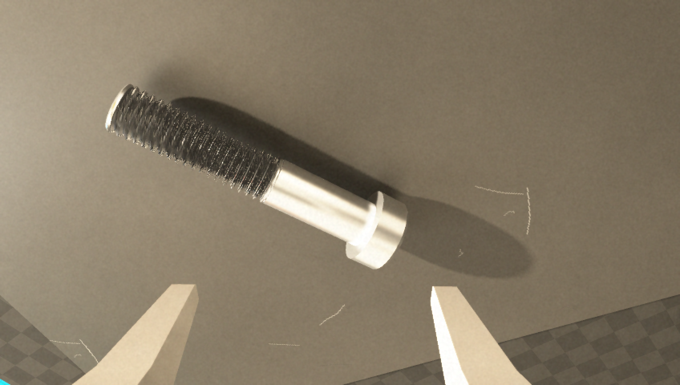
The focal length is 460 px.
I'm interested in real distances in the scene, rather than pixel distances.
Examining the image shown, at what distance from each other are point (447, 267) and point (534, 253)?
0.04m

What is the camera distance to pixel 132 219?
8.49 inches

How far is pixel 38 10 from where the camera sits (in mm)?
169

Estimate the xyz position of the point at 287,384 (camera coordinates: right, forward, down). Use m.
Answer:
(-0.031, 0.275, 0.114)

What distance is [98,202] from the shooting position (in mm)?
211

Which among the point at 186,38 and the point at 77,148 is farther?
the point at 77,148

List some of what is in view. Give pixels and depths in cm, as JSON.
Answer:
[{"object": "bolt", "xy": [267, 176], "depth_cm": 17.8}]

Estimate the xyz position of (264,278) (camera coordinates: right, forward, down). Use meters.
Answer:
(-0.038, 0.233, 0.043)

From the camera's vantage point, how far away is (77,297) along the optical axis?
24.2 centimetres

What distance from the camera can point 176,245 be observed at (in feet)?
0.73

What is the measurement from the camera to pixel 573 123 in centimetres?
18.7

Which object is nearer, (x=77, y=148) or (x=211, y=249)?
(x=77, y=148)

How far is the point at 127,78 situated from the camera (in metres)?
0.18

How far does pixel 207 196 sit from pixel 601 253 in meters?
0.19

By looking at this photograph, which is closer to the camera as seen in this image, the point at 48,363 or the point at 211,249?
the point at 211,249

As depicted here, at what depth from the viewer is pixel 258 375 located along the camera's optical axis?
272 mm

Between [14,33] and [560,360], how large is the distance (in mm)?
304

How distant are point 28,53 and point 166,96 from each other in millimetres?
52
